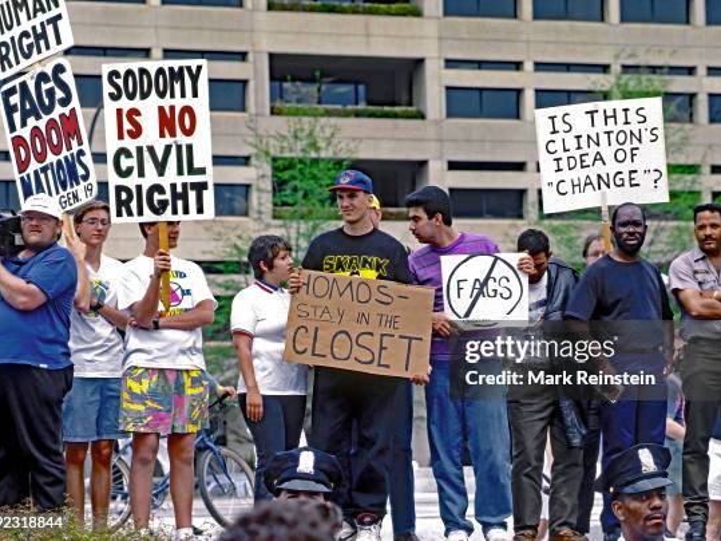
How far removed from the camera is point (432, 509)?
16.4 m

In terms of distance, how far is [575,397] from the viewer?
32.9ft

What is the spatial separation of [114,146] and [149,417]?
1701 mm

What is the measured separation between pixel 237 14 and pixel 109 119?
4992cm

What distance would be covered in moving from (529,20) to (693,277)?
5404 centimetres

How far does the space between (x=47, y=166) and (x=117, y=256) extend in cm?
4617

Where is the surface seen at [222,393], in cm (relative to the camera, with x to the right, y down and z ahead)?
(-99, 88, 1240)

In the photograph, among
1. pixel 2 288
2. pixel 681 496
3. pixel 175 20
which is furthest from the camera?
pixel 175 20

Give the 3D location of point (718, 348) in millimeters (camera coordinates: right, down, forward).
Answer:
(2145, 468, 10255)

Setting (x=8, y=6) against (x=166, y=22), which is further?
(x=166, y=22)

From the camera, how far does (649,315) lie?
990 cm

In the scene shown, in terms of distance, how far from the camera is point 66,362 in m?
9.40

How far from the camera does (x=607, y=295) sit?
9.89 meters

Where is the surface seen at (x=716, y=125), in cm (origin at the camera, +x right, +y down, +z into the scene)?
(1333, -544, 6420)

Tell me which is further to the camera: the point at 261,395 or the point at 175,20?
the point at 175,20

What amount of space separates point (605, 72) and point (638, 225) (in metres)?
54.6

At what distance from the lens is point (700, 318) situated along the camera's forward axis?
10201mm

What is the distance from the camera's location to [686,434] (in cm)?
1033

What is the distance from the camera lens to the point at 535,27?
63.1 metres

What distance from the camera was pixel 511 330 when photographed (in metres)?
10.2

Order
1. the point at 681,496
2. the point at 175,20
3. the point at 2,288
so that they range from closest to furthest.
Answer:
the point at 2,288, the point at 681,496, the point at 175,20

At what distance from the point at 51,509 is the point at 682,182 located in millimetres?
41054

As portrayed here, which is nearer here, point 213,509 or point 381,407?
point 381,407
